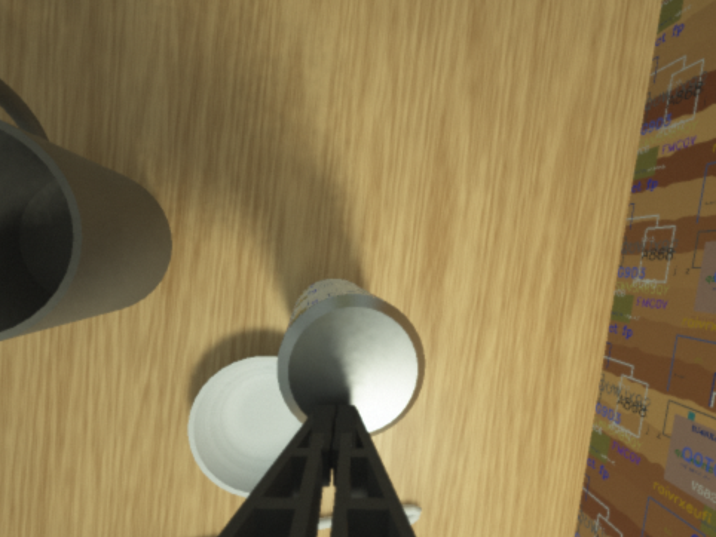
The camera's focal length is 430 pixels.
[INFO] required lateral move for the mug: left
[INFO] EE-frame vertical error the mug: up: 5.0 cm
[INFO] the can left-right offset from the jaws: right: 0.4 cm
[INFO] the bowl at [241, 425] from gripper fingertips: 15.3 cm
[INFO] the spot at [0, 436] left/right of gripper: left
